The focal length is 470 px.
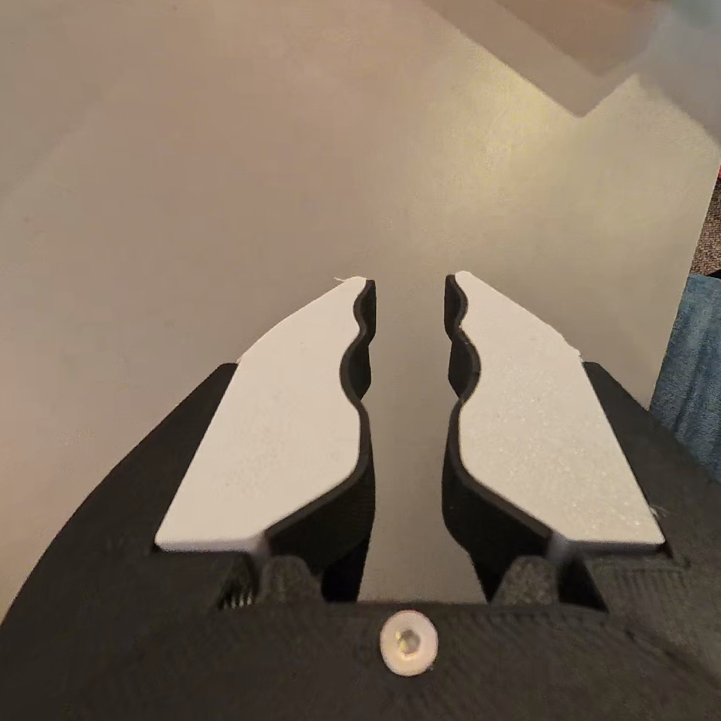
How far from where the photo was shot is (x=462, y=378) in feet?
0.330

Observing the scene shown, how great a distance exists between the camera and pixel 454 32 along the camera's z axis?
9.54 inches

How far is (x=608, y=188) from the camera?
23.8 cm

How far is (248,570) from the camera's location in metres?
0.067

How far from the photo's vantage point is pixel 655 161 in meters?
0.246

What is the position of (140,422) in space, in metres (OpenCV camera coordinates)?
(-0.080, 0.021, 0.187)

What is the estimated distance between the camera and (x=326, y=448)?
0.078 meters

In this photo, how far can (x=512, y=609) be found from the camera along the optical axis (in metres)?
0.053

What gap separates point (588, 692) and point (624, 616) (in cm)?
1.2

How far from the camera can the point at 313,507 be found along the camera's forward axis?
0.229 ft

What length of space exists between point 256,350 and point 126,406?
111mm

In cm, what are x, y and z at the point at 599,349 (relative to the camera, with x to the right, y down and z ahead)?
(11.9, -0.6, 21.9)

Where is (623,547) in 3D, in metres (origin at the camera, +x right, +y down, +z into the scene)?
(0.035, 0.024, 0.061)

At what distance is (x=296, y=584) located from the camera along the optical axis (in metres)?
0.061
